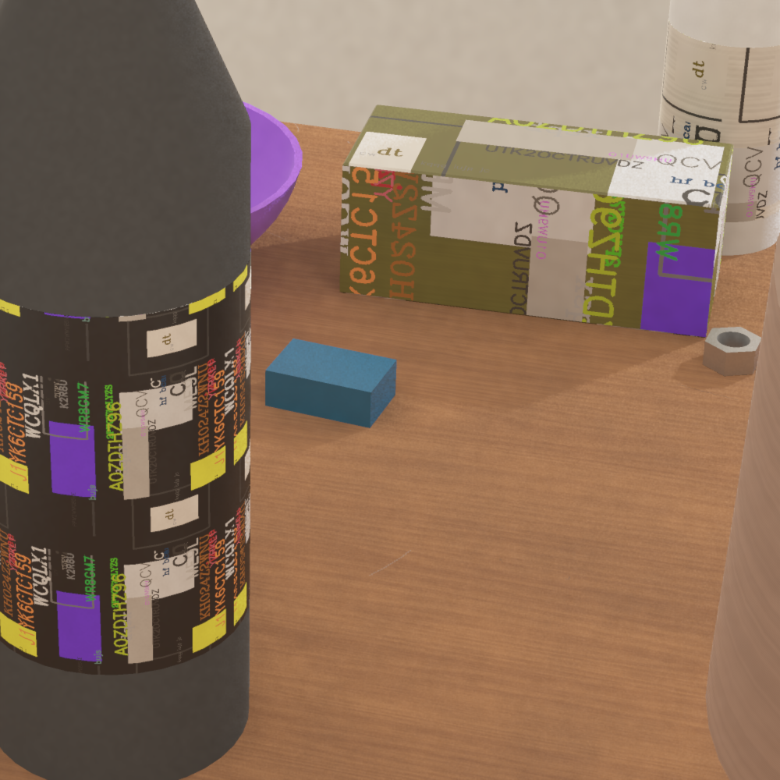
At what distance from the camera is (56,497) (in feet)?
2.07

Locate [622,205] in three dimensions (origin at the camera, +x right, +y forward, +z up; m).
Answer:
(0.087, 0.904, 0.069)

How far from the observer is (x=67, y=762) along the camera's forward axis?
67.5 cm

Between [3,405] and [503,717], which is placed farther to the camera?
[503,717]

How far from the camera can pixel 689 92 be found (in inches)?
37.79

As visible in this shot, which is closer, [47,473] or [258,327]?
[47,473]

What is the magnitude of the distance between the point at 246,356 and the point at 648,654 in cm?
17.8

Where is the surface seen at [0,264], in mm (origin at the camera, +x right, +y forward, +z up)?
(-98, 605, 31)

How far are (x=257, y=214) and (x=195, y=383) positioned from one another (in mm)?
295

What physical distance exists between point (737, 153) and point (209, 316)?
40.0 centimetres

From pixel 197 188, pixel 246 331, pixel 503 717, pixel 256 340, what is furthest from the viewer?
pixel 256 340

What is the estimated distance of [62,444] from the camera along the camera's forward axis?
0.62 m

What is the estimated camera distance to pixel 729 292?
95.8 cm

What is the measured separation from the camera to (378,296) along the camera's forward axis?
0.94 metres

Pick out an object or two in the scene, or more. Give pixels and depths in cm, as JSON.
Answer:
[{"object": "nut", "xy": [732, 351], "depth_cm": 89.4}]

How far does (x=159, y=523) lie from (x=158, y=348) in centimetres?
5.3

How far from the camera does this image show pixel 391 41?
4.514 ft

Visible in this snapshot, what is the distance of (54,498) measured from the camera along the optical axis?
0.63 m
